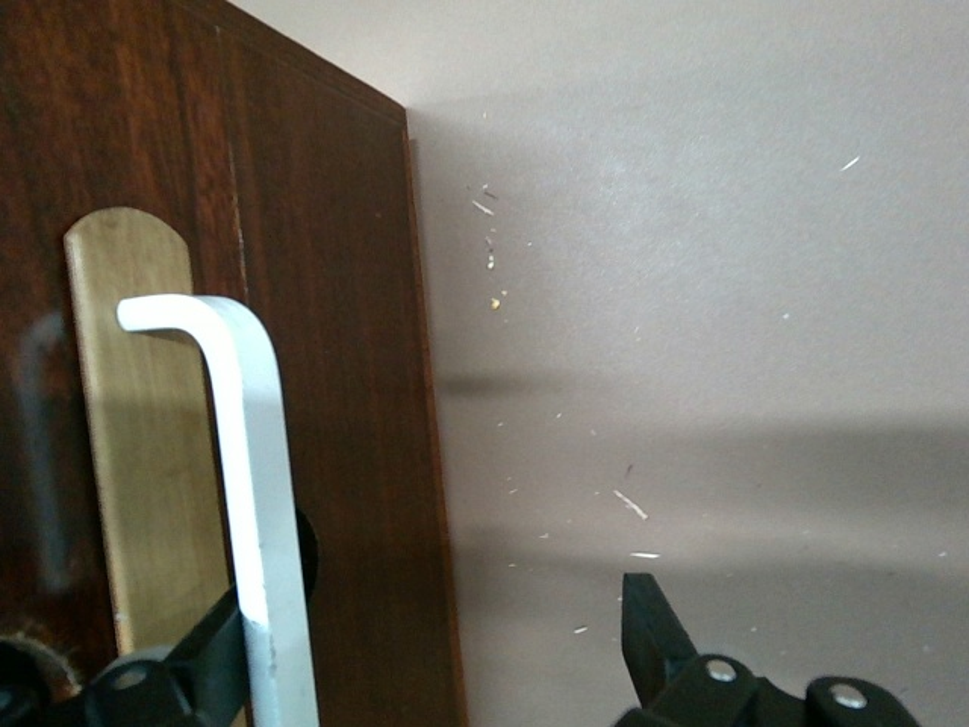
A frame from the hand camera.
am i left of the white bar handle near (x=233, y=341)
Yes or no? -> no
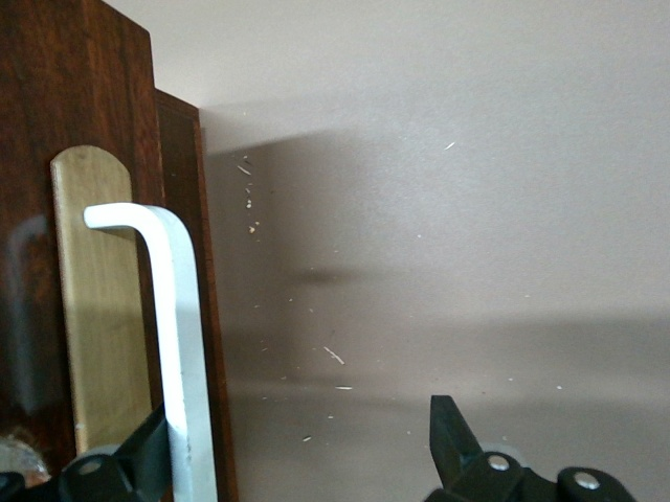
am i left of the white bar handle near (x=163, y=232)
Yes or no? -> no
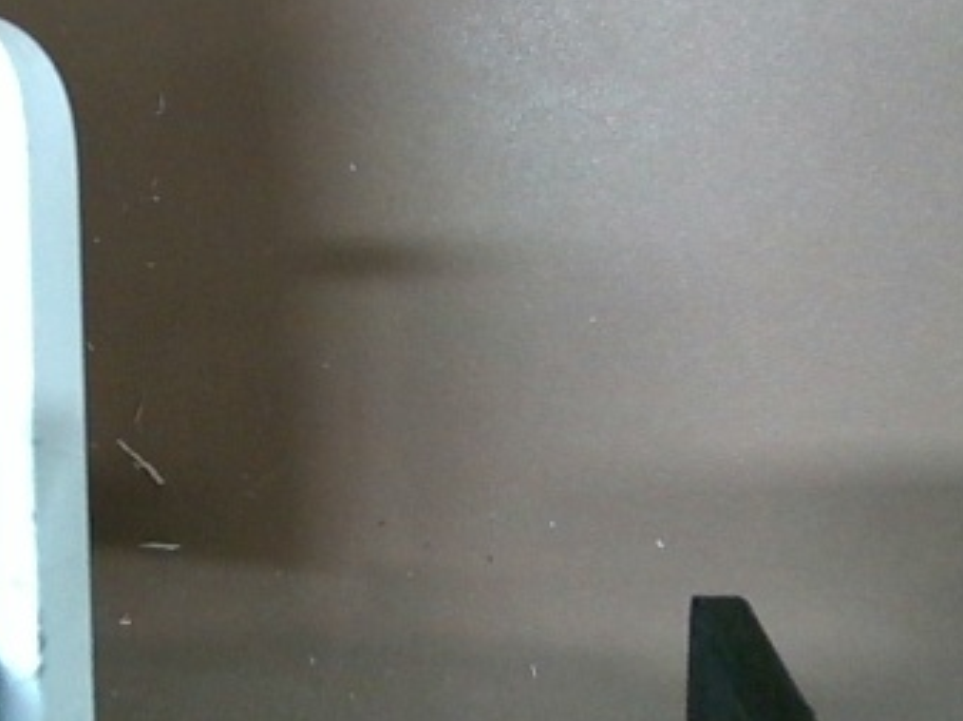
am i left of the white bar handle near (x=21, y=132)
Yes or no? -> no
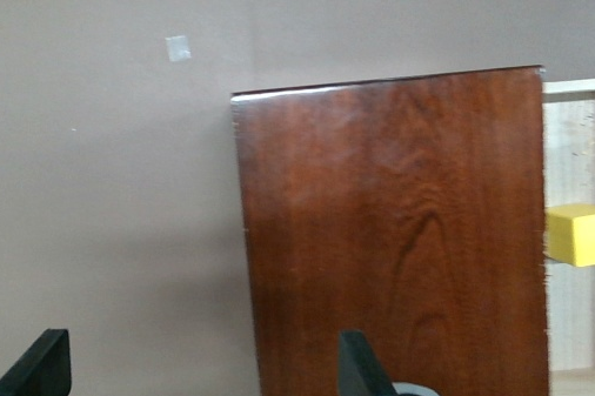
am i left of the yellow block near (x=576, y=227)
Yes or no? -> yes
